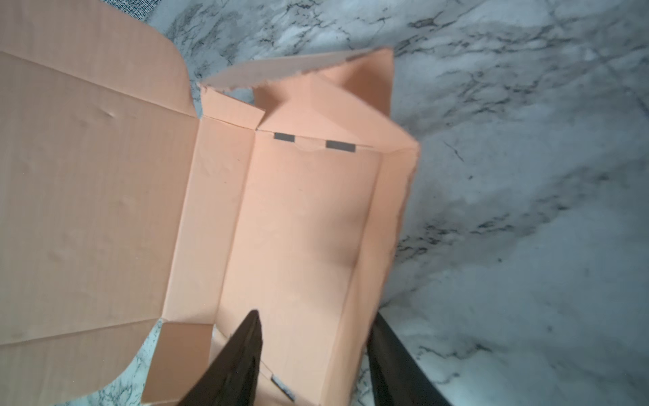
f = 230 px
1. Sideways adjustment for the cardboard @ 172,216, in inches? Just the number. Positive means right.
-3.5
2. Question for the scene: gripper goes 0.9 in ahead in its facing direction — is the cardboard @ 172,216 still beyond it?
yes
